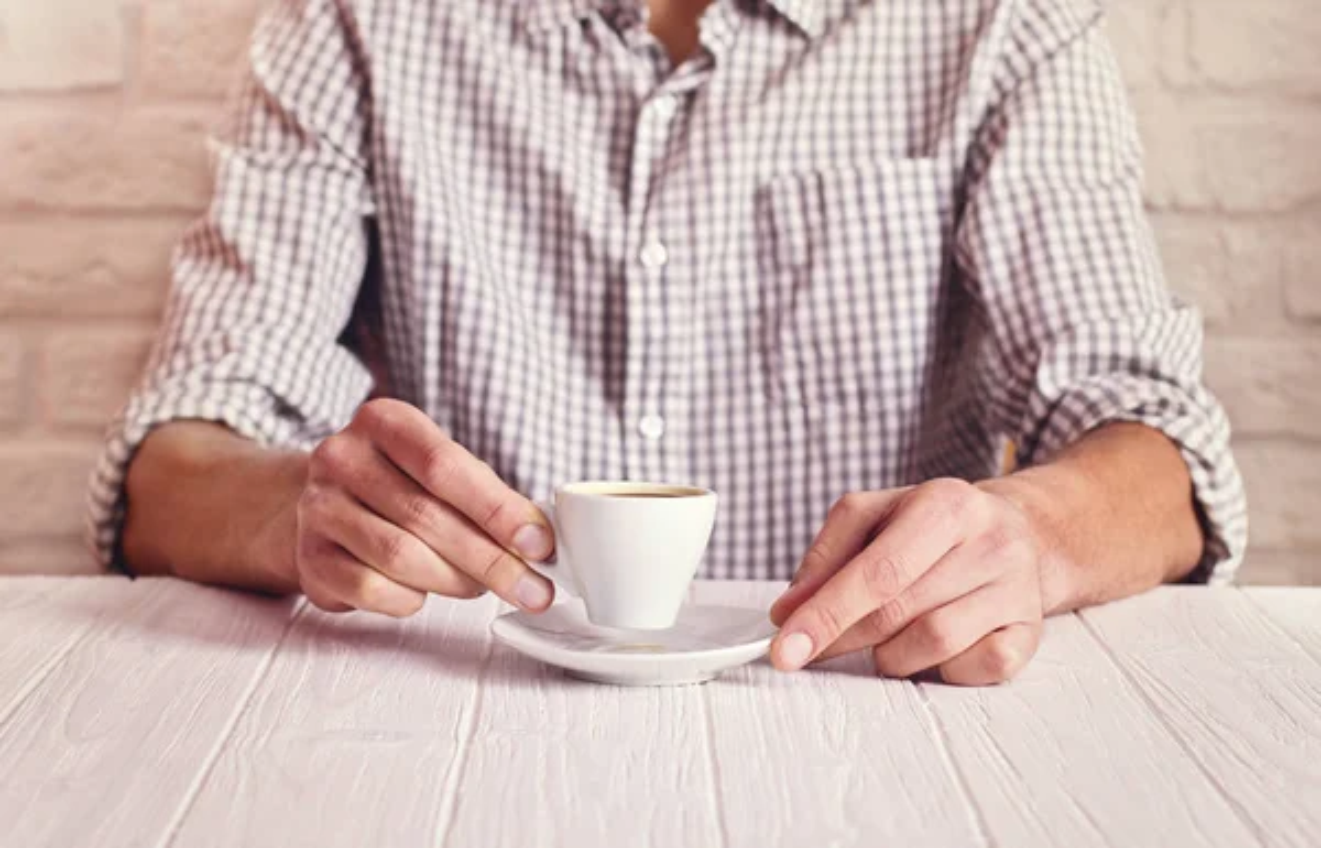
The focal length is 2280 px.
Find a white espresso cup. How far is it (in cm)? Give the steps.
Position in the image: (628, 549)
Endpoints: (531, 564), (710, 538)
Size in pixels = sqrt((710 - 531)**2 + (564 - 538)**2) = 181 px
True size ~ 7.7 cm
Depth = focal length * true size / size in pixels = 2280 * 7.7 / 181 = 97.0 cm
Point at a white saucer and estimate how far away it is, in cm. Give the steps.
Position in the image: (639, 648)
Endpoints: (496, 637), (769, 646)
Size in pixels = sqrt((769 - 496)**2 + (646 - 637)**2) = 273 px
True size ~ 11.8 cm
Depth = focal length * true size / size in pixels = 2280 * 11.8 / 273 = 98.5 cm
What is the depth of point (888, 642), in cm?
99.5
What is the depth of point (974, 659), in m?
0.98
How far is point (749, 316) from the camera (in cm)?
144.3
